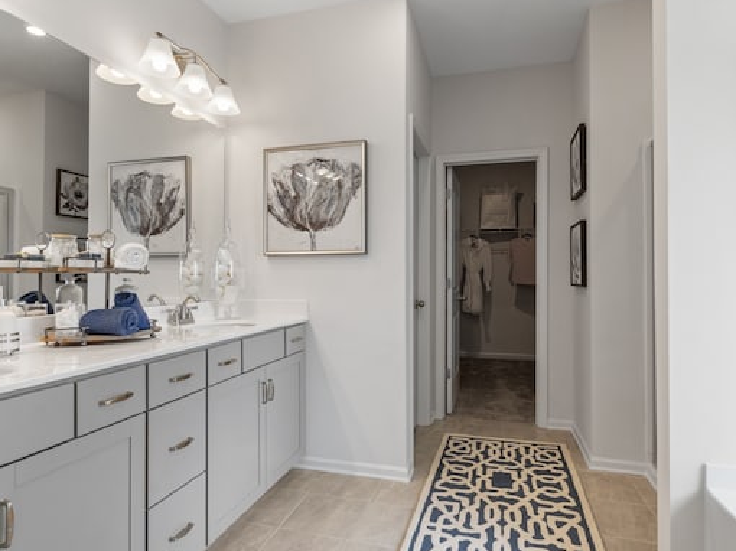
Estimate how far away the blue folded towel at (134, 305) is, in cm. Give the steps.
Edges: (115, 293), (151, 326)
Real size ≈ 20.7 cm
Apparent size = √((151 - 115)² + (326 - 293)²) = 49 px
Focal length ≈ 440 px
Distance from the camera = focal length · real size / apparent size = 440 · 20.7 / 49 = 185.9 cm
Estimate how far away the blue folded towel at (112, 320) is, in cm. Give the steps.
Edges: (79, 322), (138, 321)
Real size ≈ 22.9 cm
Apparent size = √((138 - 79)² + (322 - 321)²) = 59 px
Distance from the camera = focal length · real size / apparent size = 440 · 22.9 / 59 = 170.8 cm
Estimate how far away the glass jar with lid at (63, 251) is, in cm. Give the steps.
Edges: (43, 252), (79, 252)
Real size ≈ 14.2 cm
Apparent size = 79 - 43 = 36 px
Distance from the camera = focal length · real size / apparent size = 440 · 14.2 / 36 = 173.6 cm
